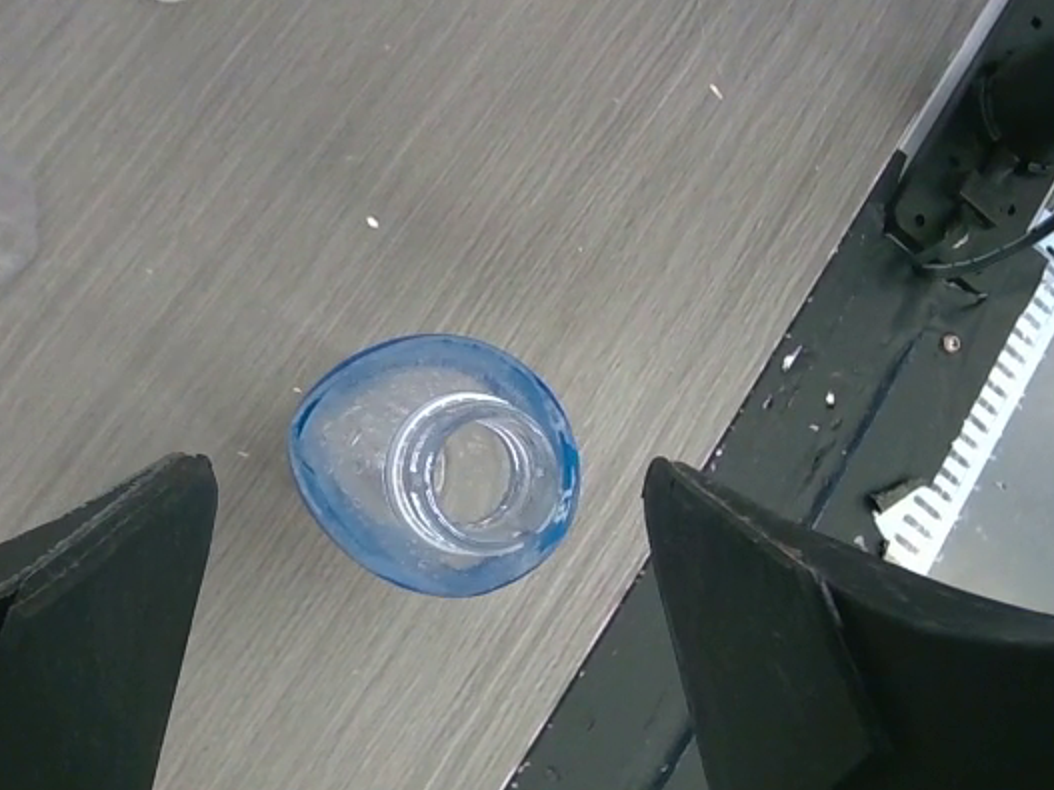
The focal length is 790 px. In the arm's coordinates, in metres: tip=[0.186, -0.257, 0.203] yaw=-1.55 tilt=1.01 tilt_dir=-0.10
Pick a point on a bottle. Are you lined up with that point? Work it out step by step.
Bottle: at (433, 451)
Spot straight below the gripper: (428, 472)
Gap right in the image ~ 0.000 m
Gap up in the image ~ 0.004 m
Image right, in the arm's axes = (cos(yaw), sin(yaw)) = (cos(-1.55), sin(-1.55)) = (0.021, -1.000)
Image up, in the arm's axes = (-sin(yaw), cos(yaw)) = (1.000, 0.021)
Move = gap right * image right + gap up * image up = 0.000 * (0.021, -1.000) + 0.004 * (1.000, 0.021) = (0.004, 0.000) m
New position = tip + move = (0.186, -0.257) + (0.004, 0.000) = (0.190, -0.257) m
Length of the move = sqrt(0.004**2 + 0.000**2) = 0.004 m
Lined up (within 0.02 m)? 0.004 < 0.02, so yes
